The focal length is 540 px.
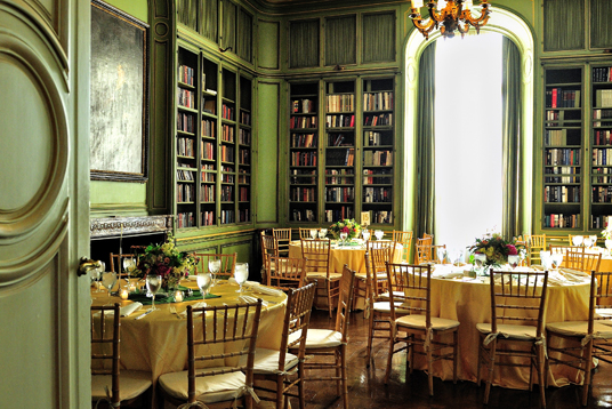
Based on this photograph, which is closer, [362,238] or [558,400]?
[558,400]

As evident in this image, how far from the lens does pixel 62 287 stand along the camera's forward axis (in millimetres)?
1310

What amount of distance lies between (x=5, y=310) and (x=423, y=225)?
8943mm

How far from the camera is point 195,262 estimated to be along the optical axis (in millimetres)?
3602

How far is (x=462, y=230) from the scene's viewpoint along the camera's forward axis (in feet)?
31.5

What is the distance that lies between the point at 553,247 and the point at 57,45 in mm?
7237

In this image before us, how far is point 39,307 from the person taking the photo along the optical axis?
1231 millimetres

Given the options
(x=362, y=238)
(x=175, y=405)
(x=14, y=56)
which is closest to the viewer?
(x=14, y=56)

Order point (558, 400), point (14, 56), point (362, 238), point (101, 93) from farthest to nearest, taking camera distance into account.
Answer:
point (362, 238)
point (101, 93)
point (558, 400)
point (14, 56)

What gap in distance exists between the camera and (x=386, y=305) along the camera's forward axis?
5.18 metres

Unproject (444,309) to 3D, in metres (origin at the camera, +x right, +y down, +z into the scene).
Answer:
(1.19, 0.90, 4.67)

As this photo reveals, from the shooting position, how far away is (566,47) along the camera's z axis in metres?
8.52

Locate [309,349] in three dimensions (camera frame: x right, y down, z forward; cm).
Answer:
(3, 99, 366)

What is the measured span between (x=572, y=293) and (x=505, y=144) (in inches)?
206

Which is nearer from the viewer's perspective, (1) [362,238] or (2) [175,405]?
(2) [175,405]

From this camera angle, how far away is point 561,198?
28.3 feet

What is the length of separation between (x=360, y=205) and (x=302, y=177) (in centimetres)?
115

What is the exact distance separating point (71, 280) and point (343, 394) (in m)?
2.77

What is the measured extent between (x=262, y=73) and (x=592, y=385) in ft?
22.3

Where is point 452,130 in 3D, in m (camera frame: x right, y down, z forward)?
(2.58, -1.29, 9.64)

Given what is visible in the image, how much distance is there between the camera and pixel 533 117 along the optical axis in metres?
8.62

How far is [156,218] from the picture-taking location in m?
6.08

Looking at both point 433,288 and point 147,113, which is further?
point 147,113
